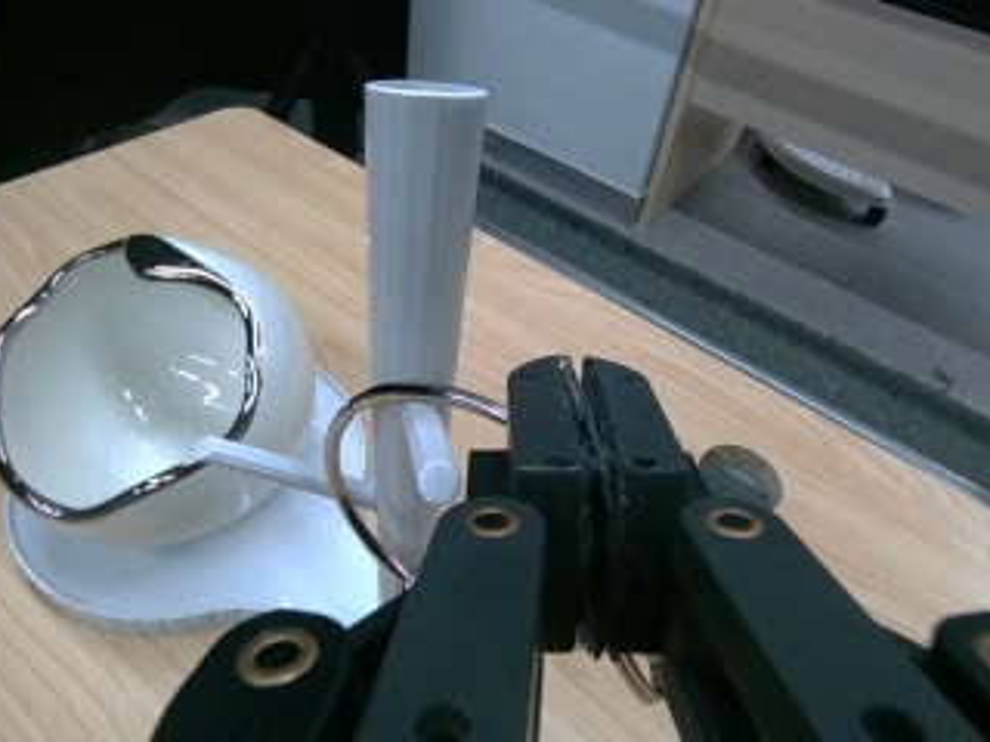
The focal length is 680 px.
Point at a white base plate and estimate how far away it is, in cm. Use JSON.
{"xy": [289, 561], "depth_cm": 30.7}
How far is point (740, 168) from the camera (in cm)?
191.8
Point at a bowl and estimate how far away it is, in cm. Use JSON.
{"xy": [146, 360], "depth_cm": 32.7}
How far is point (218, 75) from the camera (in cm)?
157.4
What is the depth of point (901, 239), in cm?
175.6
